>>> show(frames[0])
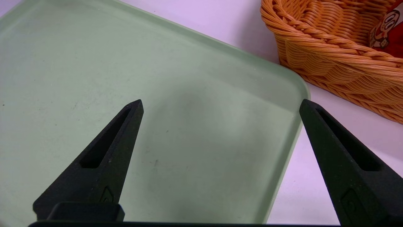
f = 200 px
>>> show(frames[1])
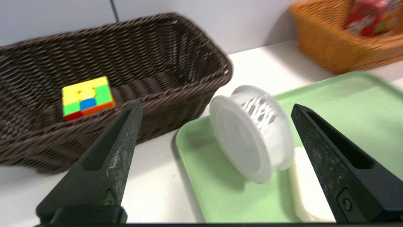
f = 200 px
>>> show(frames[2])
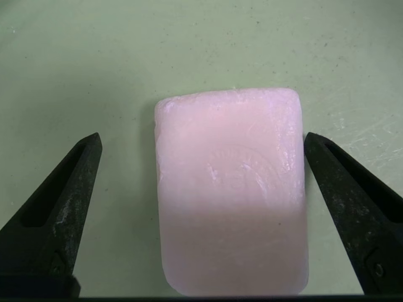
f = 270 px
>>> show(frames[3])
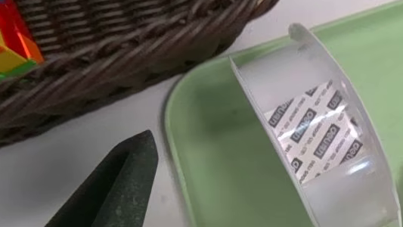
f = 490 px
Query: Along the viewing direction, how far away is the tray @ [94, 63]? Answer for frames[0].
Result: ~0.244 metres
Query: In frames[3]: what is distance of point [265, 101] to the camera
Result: ~0.184 metres
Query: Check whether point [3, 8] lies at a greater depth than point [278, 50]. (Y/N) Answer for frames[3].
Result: Y
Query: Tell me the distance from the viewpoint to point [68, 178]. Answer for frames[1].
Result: ~0.070 metres
